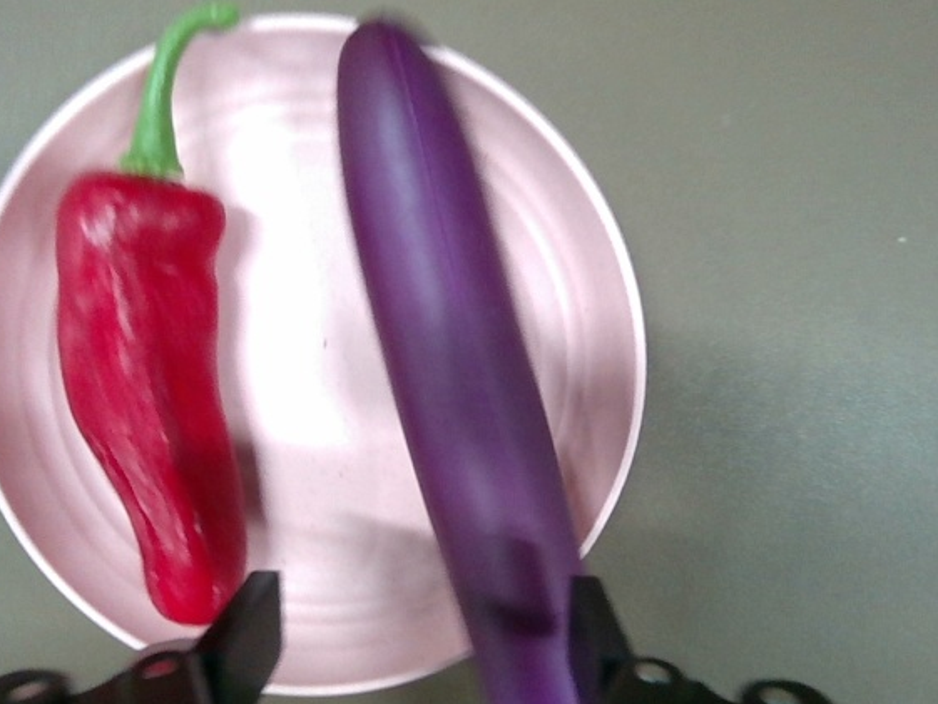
Distance from the claw tips to the red chili pepper @ (x=137, y=234) is estimated at 12.7 cm.
The three-part move needed to put the fingertips on the purple eggplant @ (x=457, y=363) is 0.8 cm right, 6.6 cm up and 0.2 cm forward.
From the fingertips, the distance to the pink plate @ (x=335, y=507) comes to 6.2 cm.
